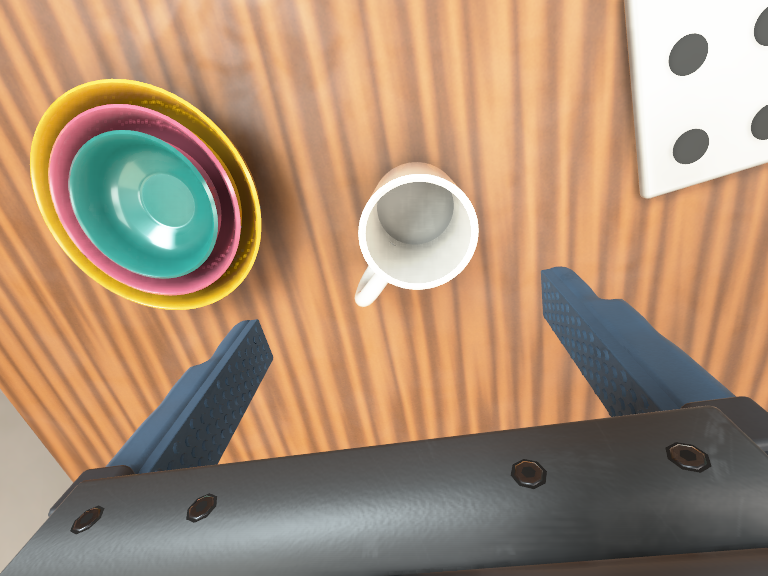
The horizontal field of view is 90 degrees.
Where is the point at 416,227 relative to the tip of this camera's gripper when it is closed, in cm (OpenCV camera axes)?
(1.9, -5.7, 13.4)

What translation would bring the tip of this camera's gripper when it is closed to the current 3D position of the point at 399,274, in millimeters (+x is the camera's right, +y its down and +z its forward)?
(4, -20, 86)

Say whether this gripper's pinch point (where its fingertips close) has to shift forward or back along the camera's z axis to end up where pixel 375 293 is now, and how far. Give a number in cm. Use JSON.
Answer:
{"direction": "forward", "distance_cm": 9.1}

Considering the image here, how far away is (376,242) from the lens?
0.251m

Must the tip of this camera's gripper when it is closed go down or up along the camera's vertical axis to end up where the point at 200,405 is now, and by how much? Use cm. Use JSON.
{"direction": "down", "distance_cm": 2.3}

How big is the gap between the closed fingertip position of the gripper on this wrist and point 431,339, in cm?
18.8

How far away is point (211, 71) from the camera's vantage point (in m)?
0.255

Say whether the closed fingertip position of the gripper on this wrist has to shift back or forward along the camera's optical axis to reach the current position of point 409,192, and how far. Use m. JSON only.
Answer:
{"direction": "forward", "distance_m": 0.124}

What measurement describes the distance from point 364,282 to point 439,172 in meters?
0.092

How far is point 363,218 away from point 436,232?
0.293 feet

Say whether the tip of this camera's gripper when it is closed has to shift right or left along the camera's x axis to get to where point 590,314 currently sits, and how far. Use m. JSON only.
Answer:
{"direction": "right", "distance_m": 0.053}

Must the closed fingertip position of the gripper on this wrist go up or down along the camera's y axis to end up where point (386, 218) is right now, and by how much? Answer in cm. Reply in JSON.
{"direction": "up", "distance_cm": 6.3}

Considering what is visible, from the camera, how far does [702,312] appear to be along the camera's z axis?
1.017 feet

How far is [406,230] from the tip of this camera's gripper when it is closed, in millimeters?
147

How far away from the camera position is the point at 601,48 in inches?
9.40

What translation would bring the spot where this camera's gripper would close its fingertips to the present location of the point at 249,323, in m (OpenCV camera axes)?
(-0.059, 0.003, 0.000)

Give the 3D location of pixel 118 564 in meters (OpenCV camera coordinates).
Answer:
(-0.038, 0.040, 0.055)

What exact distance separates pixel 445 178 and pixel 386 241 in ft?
0.246

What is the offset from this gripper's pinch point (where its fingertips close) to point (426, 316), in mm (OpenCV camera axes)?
(31, 13, 172)

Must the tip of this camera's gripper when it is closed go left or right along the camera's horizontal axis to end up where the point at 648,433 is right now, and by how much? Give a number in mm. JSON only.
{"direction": "right", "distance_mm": 33}
